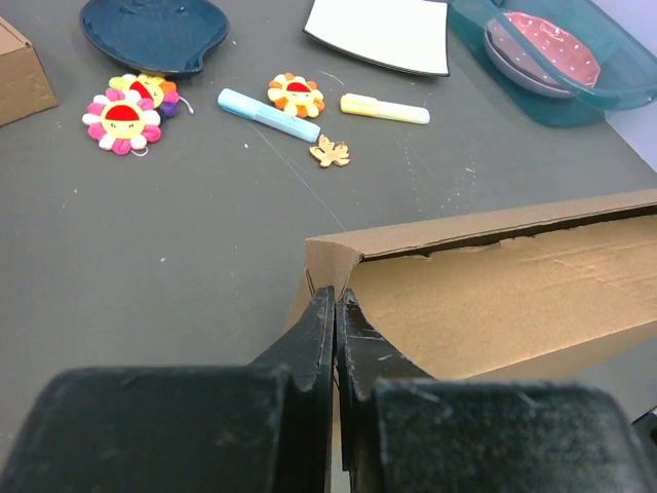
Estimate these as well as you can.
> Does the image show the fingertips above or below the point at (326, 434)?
Above
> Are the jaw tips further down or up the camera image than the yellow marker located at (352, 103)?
Down
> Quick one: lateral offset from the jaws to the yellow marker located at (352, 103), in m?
Right: 0.018m
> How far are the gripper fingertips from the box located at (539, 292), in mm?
Approx. 113mm
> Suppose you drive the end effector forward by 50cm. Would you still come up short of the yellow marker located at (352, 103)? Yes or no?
No
